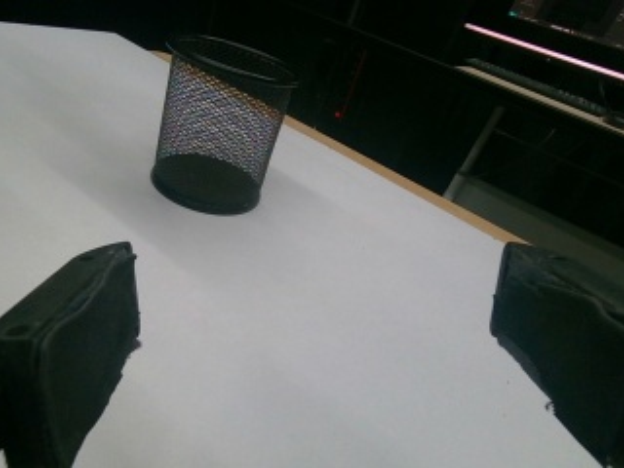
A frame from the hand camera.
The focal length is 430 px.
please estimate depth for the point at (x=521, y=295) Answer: About 85 mm
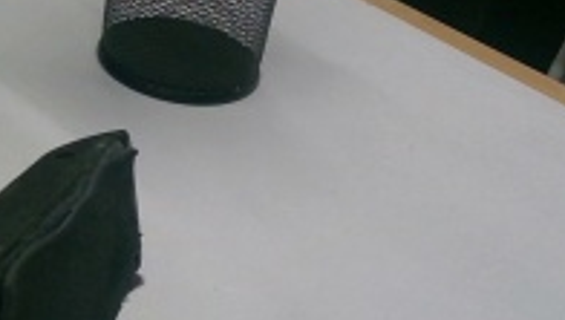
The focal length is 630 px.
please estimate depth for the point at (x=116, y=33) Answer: About 297 mm
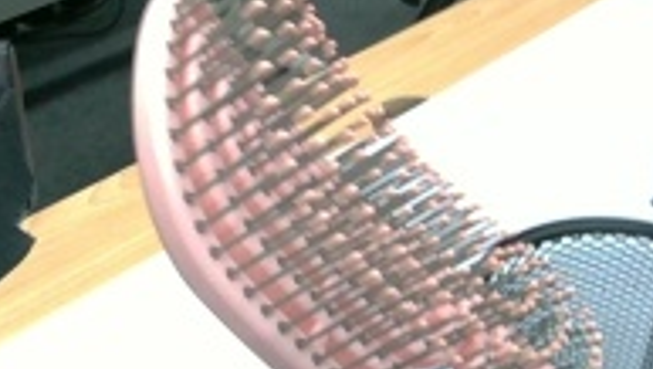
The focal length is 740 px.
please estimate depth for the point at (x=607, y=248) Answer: About 218 mm
